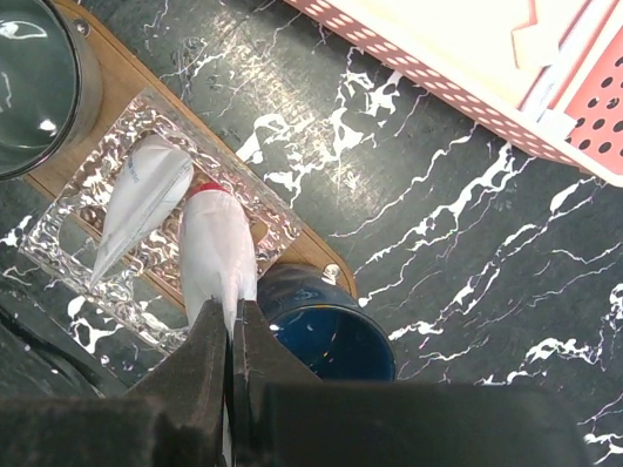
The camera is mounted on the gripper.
### What is the depth value of the point at (x=79, y=302)?
~341 mm

### Compute the norm of the vector from the point at (x=289, y=56) to the point at (x=79, y=302).
~221 mm

### Estimate the distance that separates the point at (x=544, y=288) and the point at (x=397, y=275).
~123 mm

### How far from the camera would you say the point at (x=481, y=142) is?
~380 mm

### Taking 180 mm as the threshold, is the point at (x=544, y=288) beyond it from the camera?
yes

